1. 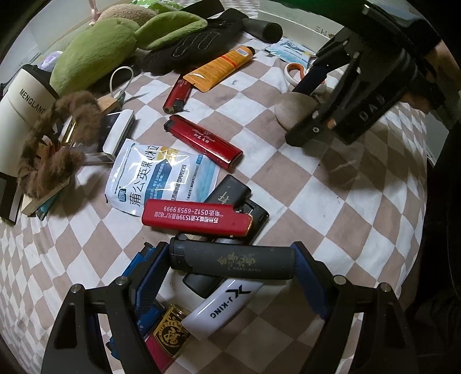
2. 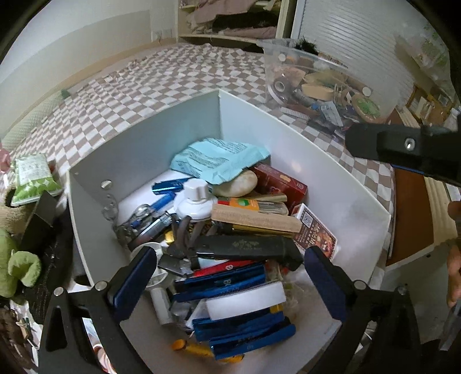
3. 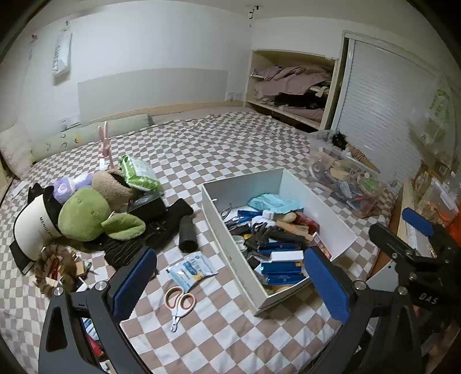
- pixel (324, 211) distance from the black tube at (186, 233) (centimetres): 34.4
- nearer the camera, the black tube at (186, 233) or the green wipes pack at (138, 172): black tube
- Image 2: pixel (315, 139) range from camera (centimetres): 38.1
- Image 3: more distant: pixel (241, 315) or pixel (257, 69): pixel (257, 69)
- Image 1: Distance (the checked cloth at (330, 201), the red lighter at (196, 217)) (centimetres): 13.5
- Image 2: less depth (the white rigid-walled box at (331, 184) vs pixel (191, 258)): pixel (191, 258)
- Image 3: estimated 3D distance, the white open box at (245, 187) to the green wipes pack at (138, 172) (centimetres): 32.2
